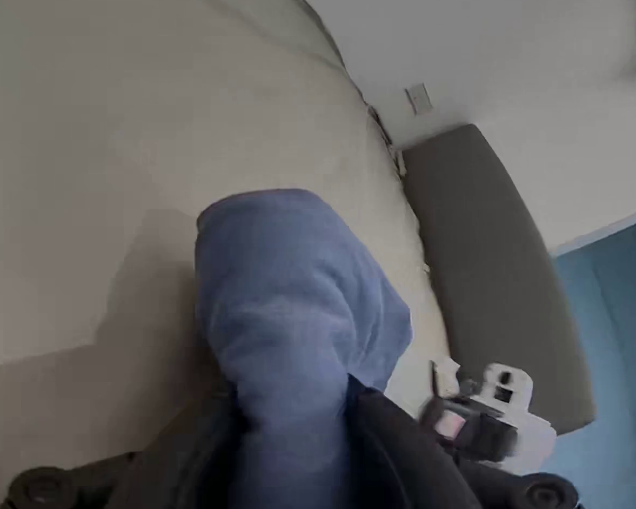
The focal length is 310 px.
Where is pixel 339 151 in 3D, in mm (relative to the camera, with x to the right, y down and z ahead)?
(38, -172, 498)

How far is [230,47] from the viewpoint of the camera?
25.2 centimetres

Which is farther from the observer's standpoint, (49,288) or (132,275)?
(132,275)

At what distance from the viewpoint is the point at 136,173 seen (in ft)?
0.42

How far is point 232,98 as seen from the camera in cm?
23.0

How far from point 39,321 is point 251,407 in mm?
78

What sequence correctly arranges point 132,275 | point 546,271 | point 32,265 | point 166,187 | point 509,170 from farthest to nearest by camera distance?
point 509,170 > point 546,271 > point 166,187 > point 132,275 > point 32,265

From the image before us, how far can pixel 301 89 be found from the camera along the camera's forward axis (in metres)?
0.42

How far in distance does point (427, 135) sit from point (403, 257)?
45.00 inches

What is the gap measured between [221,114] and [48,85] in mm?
136

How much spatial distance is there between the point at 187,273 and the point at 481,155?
60.84 inches

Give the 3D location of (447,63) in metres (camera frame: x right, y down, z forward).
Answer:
(0.629, -0.898, 1.197)

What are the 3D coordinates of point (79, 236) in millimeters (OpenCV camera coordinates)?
(-92, -7, 95)

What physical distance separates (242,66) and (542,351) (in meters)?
1.15

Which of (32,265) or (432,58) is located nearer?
(32,265)

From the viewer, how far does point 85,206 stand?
0.328 ft

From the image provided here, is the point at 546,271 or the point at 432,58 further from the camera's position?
the point at 432,58

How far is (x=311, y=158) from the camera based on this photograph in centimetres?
35.6

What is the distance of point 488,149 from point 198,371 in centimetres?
159.6

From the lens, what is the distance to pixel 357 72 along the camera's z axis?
126.0 cm

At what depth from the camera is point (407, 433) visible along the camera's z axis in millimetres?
71

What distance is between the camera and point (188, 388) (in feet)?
0.41

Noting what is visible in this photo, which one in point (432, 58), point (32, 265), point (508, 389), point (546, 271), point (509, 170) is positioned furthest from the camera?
point (509, 170)
